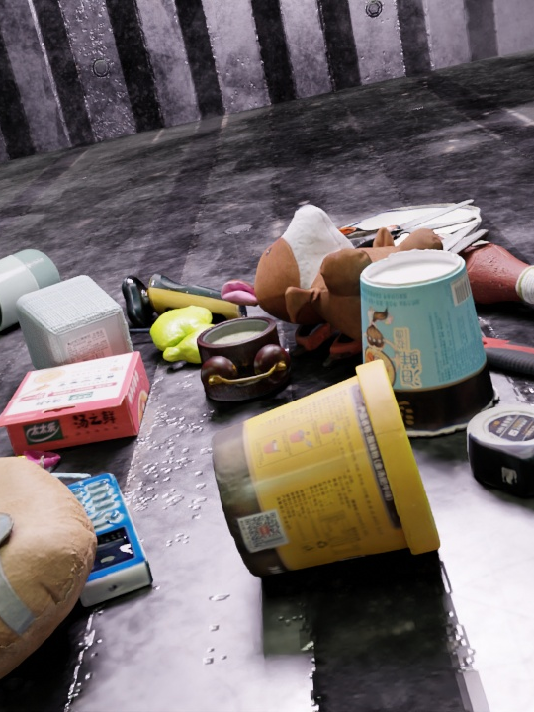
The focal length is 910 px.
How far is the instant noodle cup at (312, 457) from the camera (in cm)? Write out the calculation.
Edges: (361, 364), (420, 554)
True size: about 12.2 cm
Apparent size = sqrt((420 - 361)^2 + (554 - 364)^2) = 199 px
Depth = focal length * true size / apparent size = 910 * 12.2 / 199 = 55.8 cm
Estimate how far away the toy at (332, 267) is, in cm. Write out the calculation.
Edges: (223, 296), (442, 243)
True size: about 20.5 cm
Apparent size = sqrt((442 - 223)^2 + (296 - 243)^2) = 225 px
Depth = focal length * true size / apparent size = 910 * 20.5 / 225 = 82.9 cm
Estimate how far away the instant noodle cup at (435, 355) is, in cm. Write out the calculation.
Edges: (402, 251), (441, 435)
True size: about 14.7 cm
Apparent size = sqrt((441 - 402)^2 + (435 - 251)^2) = 188 px
Depth = focal length * true size / apparent size = 910 * 14.7 / 188 = 71.2 cm
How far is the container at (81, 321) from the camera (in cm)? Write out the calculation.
Edges: (22, 335), (123, 311)
True size: about 10.7 cm
Apparent size = sqrt((123 - 22)^2 + (335 - 311)^2) = 104 px
Depth = focal length * true size / apparent size = 910 * 10.7 / 104 = 93.6 cm
